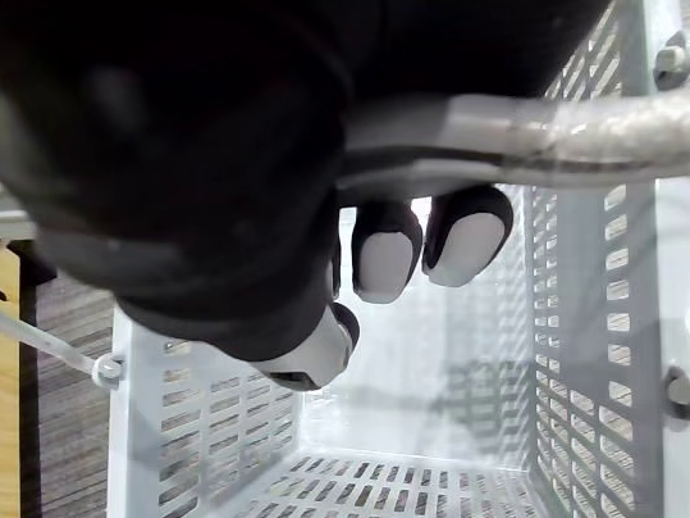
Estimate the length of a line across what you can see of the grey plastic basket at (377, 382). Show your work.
Real span ≈ 23.2 cm
Endpoints: (122, 382), (661, 382)
Span in pixels = 661 - 122 = 539 px
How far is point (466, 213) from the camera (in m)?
0.087
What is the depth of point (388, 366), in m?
0.361
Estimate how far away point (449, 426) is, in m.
0.341
